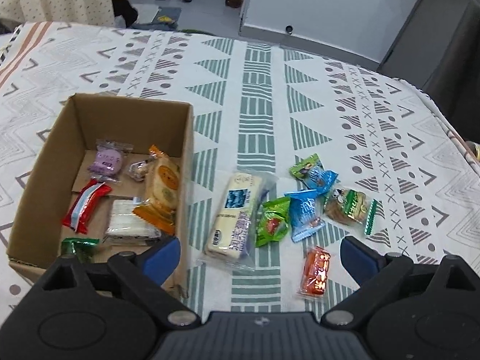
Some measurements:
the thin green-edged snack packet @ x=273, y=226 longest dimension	4.8 cm.
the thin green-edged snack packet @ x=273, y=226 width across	3.2 cm.
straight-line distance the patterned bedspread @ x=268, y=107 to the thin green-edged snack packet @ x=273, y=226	22.2 cm.
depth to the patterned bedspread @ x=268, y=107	43.7 cm.
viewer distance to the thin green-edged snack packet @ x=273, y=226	29.3 cm.
